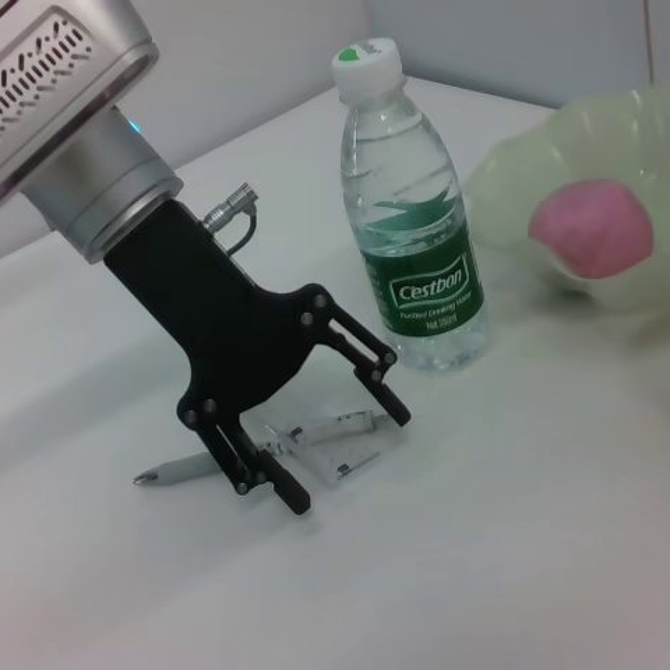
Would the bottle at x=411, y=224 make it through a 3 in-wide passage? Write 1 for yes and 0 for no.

1

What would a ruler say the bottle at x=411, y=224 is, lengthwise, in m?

approx. 0.181 m

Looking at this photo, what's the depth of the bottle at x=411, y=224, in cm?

approx. 42.1 cm

